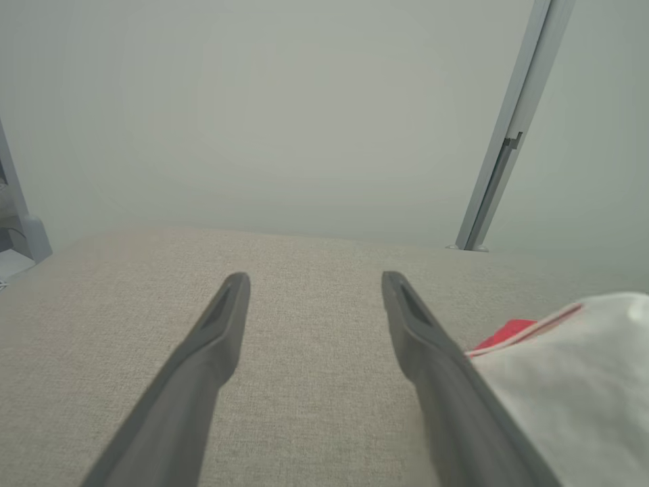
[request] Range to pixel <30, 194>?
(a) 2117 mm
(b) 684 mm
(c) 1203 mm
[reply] b
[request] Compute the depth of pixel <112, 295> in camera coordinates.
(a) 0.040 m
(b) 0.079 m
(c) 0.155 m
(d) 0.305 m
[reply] d
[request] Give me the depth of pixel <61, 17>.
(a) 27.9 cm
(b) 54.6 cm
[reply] b
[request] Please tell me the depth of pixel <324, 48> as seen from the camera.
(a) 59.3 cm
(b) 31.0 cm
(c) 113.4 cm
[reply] a
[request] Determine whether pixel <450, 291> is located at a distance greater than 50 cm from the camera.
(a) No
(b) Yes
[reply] a
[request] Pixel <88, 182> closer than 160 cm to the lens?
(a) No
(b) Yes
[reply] b
